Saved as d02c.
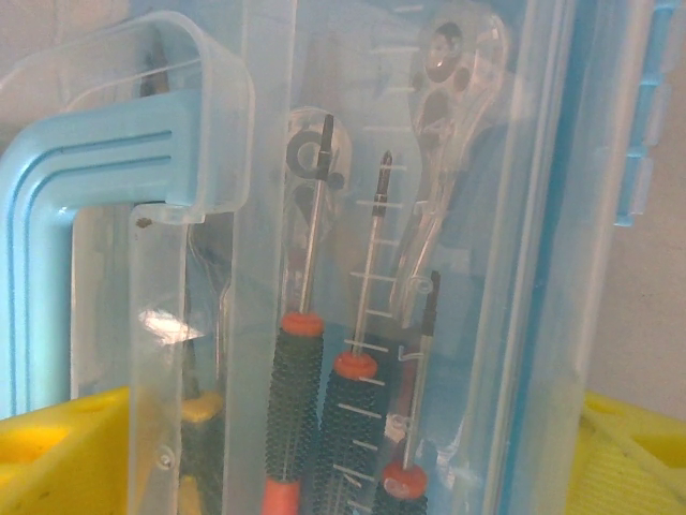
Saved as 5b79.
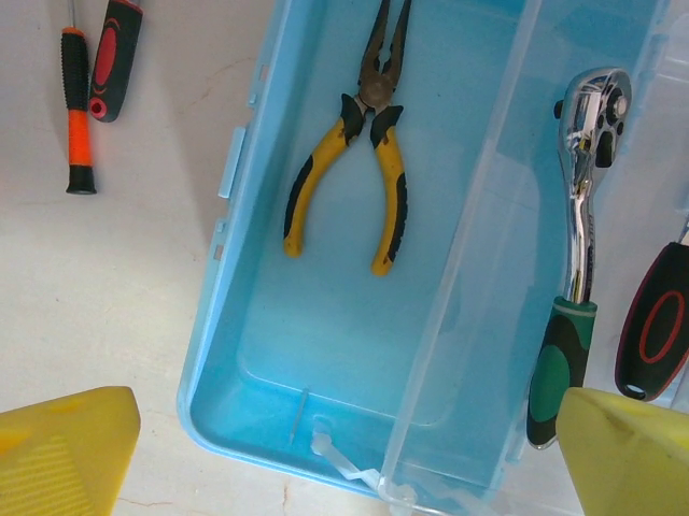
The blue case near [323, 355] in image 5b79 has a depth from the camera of 26.2 cm.
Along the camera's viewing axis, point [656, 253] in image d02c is 14.7 cm out.
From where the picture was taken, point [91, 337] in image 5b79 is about 27.0 cm away.
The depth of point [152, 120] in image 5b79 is 25.3 cm.
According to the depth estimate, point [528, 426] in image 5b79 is 17.9 cm from the camera.
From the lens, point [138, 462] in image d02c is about 8.1 cm away.
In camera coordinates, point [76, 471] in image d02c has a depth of 6.4 cm.
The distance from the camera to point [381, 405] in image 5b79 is 26.4 cm.
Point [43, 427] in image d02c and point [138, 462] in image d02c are 1.9 cm apart.
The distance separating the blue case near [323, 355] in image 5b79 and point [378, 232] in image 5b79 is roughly 8.3 cm.
